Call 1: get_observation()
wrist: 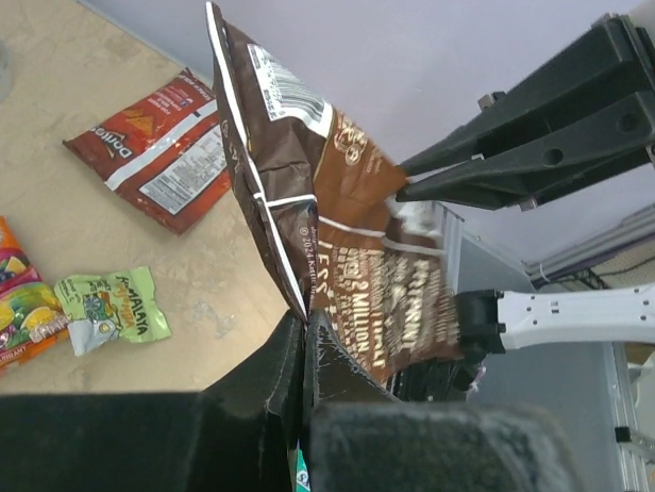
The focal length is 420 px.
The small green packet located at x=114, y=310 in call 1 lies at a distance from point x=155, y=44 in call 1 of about 48.1 cm.
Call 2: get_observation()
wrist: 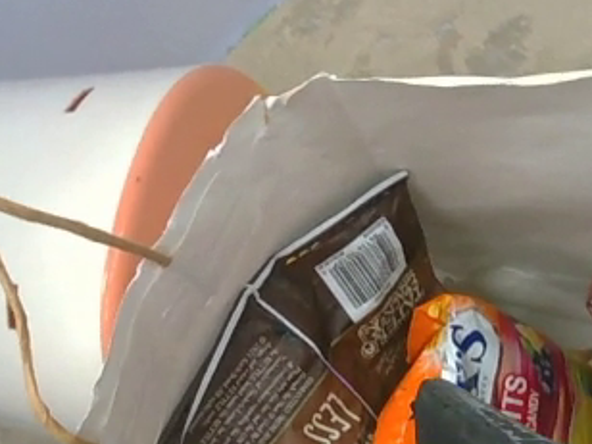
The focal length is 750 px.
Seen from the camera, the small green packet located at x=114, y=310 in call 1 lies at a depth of 43.2 cm.
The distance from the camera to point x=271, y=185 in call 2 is 30.5 cm.
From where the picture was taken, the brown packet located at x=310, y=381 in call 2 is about 32.8 cm away.
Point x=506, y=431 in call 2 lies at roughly 11.3 cm from the camera.
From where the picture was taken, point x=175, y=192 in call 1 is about 54.1 cm away.
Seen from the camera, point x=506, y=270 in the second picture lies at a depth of 46.3 cm.
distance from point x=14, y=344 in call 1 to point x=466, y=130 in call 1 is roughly 42.2 cm
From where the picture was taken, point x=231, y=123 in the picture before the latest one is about 14.6 cm away.
